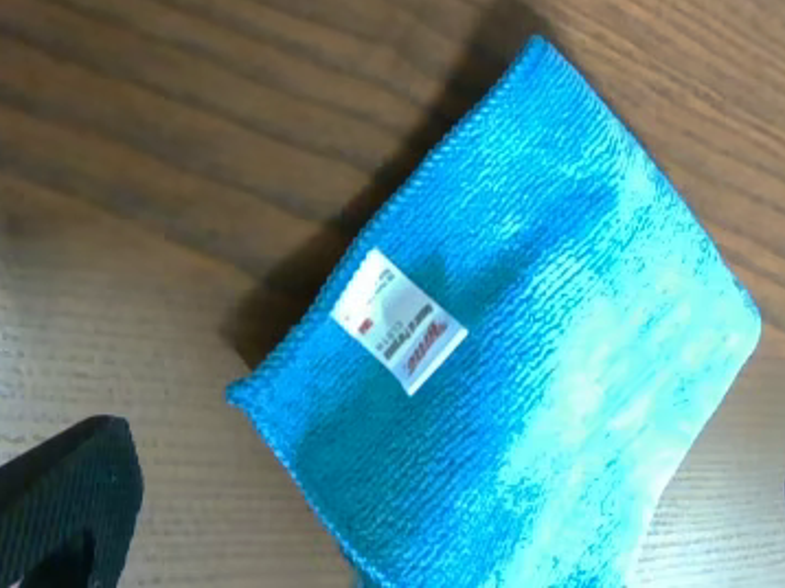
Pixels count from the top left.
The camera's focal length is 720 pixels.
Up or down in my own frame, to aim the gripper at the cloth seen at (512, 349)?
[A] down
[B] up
A

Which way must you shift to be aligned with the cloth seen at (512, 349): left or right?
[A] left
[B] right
B

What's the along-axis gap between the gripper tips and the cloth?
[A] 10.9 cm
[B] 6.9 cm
B

